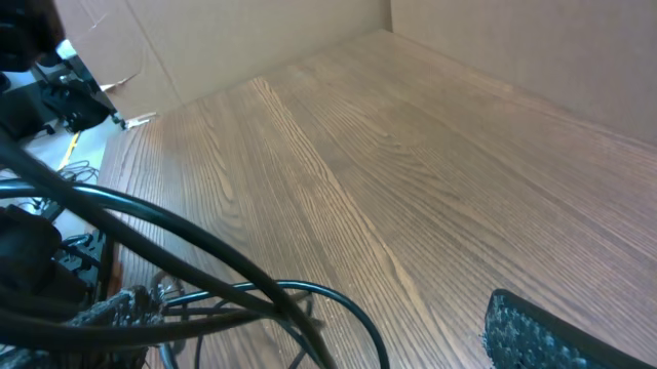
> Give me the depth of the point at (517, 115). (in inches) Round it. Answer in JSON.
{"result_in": 21}
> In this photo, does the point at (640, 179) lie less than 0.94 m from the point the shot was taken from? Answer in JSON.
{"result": true}
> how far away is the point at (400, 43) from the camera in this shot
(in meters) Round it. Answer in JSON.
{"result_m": 0.86}
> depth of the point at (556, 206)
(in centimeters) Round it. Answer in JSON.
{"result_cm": 40}
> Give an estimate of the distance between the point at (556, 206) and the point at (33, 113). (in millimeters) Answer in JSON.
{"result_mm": 3986}
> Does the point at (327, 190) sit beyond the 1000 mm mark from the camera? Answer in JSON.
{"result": false}
